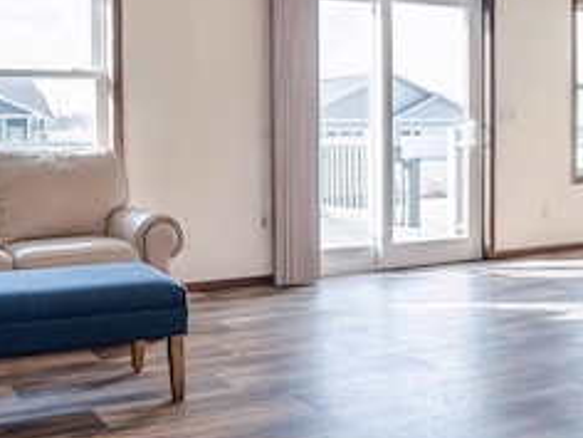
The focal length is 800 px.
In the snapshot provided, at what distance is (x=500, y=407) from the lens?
3.16 meters

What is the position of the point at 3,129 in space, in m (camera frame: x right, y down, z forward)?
(-1.69, -0.52, 4.48)

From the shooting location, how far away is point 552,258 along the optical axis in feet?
21.3

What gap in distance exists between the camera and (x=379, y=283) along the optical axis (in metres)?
5.42

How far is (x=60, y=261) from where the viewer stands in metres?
3.70

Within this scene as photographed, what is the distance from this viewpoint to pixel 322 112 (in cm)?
559

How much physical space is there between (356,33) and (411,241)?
62.7 inches

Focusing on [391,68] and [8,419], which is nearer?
[8,419]

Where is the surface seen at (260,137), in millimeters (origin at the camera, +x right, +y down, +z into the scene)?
(-215, -547, 5224)

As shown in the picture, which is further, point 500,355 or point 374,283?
point 374,283

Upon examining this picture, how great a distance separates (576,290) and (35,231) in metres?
3.35

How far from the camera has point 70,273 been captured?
10.3ft

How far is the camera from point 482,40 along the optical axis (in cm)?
621

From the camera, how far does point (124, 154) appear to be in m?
4.72

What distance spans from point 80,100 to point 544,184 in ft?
12.8

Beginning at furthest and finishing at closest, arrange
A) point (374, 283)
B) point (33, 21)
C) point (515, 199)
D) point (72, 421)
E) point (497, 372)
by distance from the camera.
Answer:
point (515, 199)
point (374, 283)
point (33, 21)
point (497, 372)
point (72, 421)

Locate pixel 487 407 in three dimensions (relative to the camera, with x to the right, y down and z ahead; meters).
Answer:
(0.71, 0.68, 3.15)

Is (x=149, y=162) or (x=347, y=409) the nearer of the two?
(x=347, y=409)

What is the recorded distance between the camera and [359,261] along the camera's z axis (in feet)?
19.2

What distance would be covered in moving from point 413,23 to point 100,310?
12.5 feet

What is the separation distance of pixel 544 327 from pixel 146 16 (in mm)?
2836

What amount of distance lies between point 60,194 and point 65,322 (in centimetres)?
147

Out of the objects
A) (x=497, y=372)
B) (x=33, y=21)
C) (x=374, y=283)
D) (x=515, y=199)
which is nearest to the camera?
(x=497, y=372)
